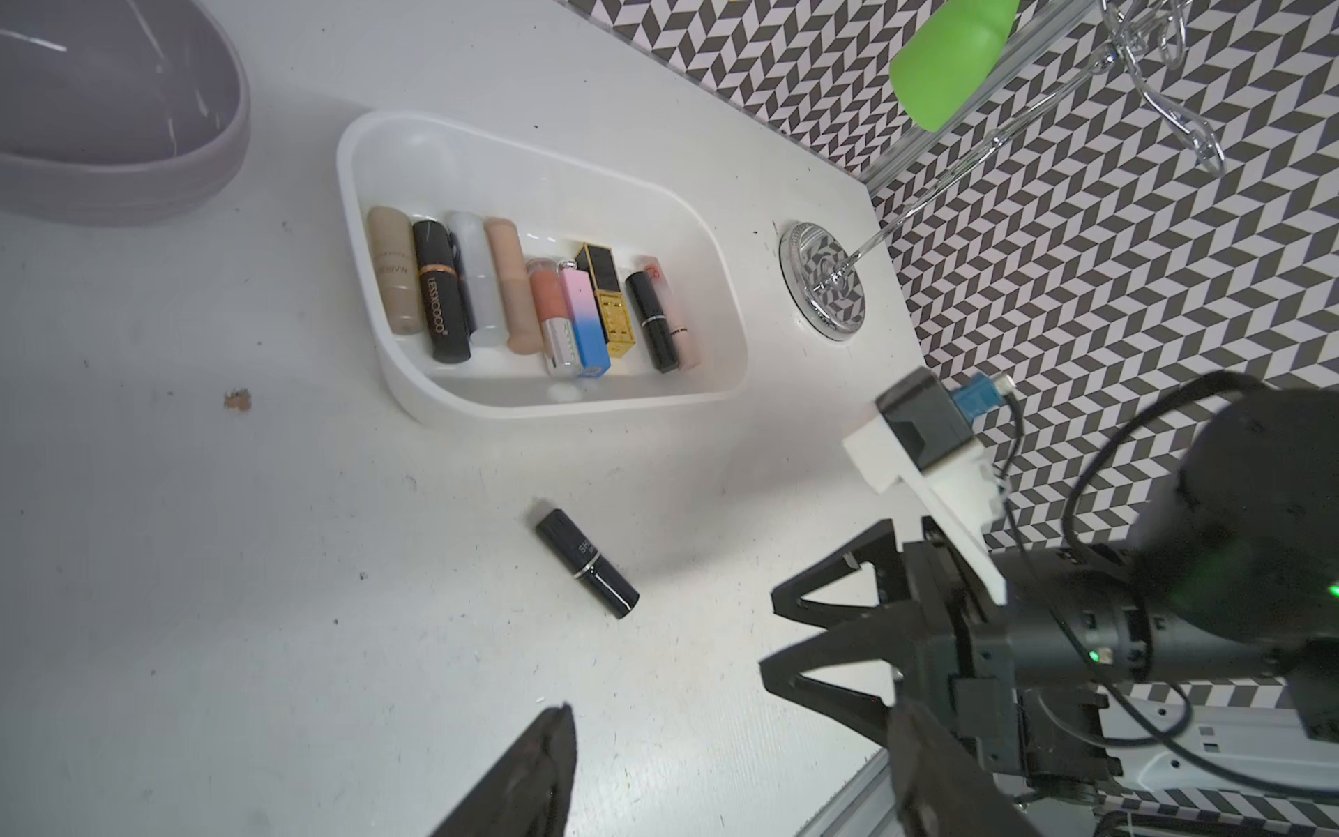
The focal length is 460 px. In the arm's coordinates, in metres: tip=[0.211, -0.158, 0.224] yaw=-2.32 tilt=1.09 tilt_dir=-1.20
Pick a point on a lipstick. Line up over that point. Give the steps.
Lipstick: pixel (586, 562)
Spot straight below the gripper: (451, 702)
Error right in the image ~ 0.058 m
Error up in the image ~ 0.073 m
Image right, in the arm's axes = (cos(yaw), sin(yaw)) = (cos(-2.32), sin(-2.32)) = (-0.681, -0.732)
Image up, in the arm's axes = (-sin(yaw), cos(yaw)) = (0.732, -0.681)
Move = error right * image right + error up * image up = 0.058 * (-0.681, -0.732) + 0.073 * (0.732, -0.681) = (0.014, -0.092) m
Goal = tip + move = (0.211, -0.158) + (0.014, -0.092) = (0.225, -0.250) m
Distance to move = sqrt(0.014**2 + (-0.092)**2) = 0.093 m
Already lined up (within 0.02 m)? 0.093 >= 0.02, so no
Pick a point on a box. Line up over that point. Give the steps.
Box: pixel (508, 182)
Spot straight below the gripper: (451, 702)
Error right in the image ~ -0.042 m (measured in the arm's xy plane; from this camera angle, the point appears right of the landing spot)
Error up in the image ~ 0.290 m
Image right, in the arm's axes = (cos(yaw), sin(yaw)) = (cos(-2.32), sin(-2.32)) = (-0.681, -0.732)
Image up, in the arm's axes = (-sin(yaw), cos(yaw)) = (0.732, -0.681)
Move = error right * image right + error up * image up = -0.042 * (-0.681, -0.732) + 0.290 * (0.732, -0.681) = (0.241, -0.167) m
Goal = tip + move = (0.211, -0.158) + (0.241, -0.167) = (0.452, -0.325) m
Distance to move = sqrt(0.241**2 + (-0.167)**2) = 0.293 m
Already lined up (within 0.02 m)? 0.293 >= 0.02, so no
